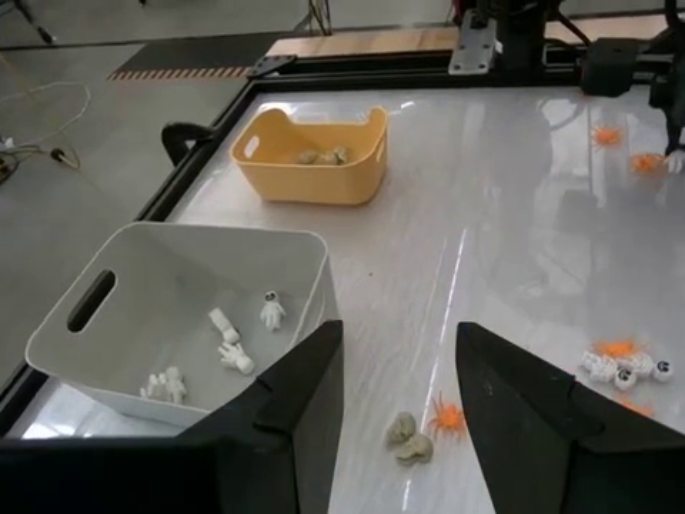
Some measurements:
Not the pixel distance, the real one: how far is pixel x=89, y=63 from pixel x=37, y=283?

around 217 cm

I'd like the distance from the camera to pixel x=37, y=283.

around 185 cm

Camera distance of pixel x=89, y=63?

around 332 cm

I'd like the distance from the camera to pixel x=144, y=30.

around 356 cm

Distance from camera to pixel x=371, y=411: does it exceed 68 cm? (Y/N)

N

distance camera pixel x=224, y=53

around 295 cm

